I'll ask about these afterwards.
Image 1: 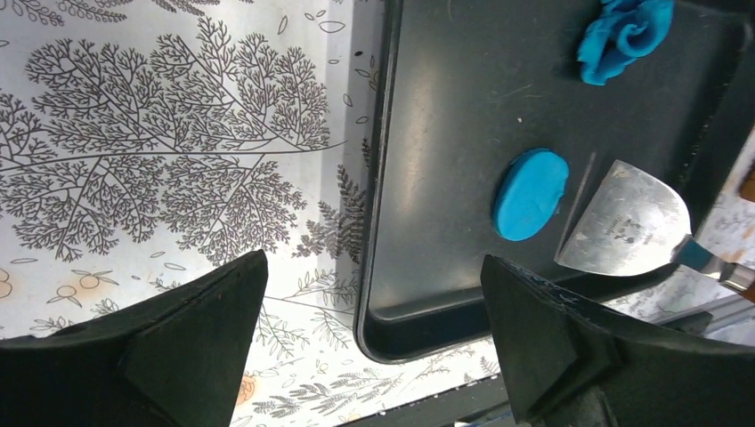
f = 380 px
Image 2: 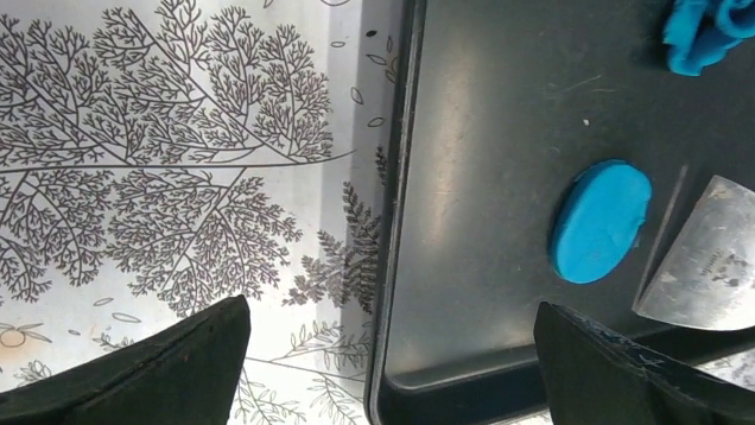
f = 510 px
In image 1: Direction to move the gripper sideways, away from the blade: left.
